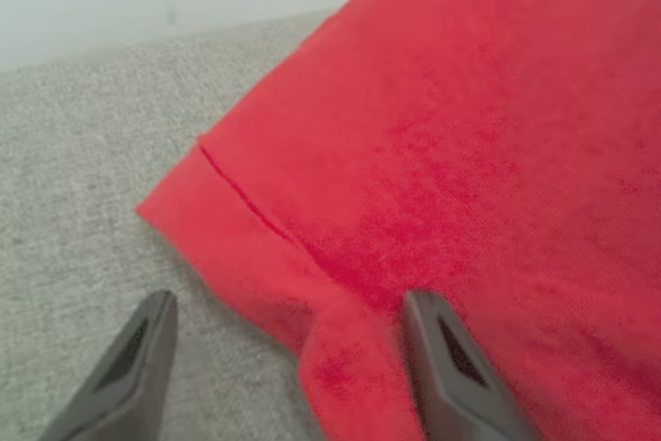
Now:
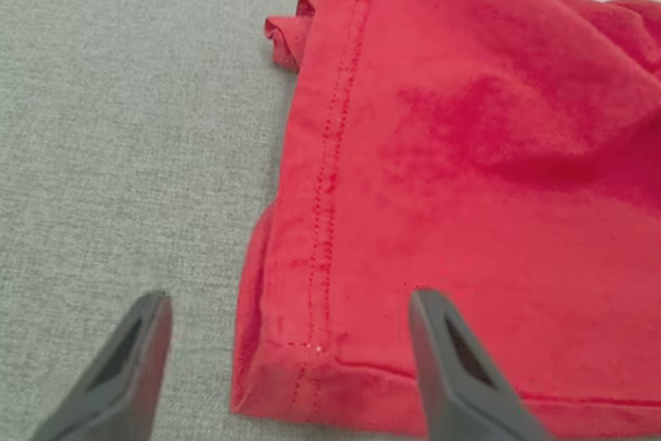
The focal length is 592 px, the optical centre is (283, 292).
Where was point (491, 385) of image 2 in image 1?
on the gripper
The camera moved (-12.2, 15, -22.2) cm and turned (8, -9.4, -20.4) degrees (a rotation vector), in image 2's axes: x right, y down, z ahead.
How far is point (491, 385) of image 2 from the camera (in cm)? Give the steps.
Match in image 1: it moves with the camera, so can't triangulate
Estimated depth ≈ 8.3 cm
